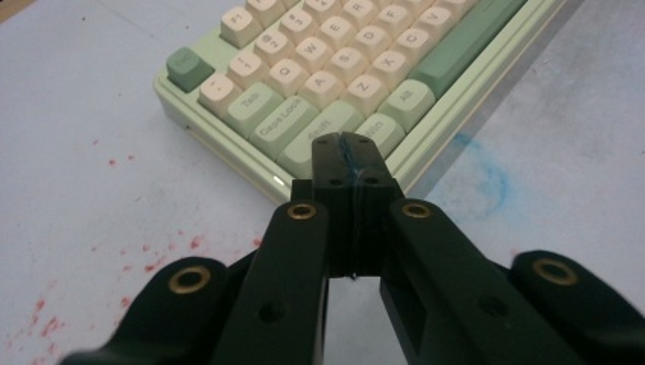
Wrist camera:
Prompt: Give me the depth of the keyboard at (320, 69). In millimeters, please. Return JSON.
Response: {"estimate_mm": 166}

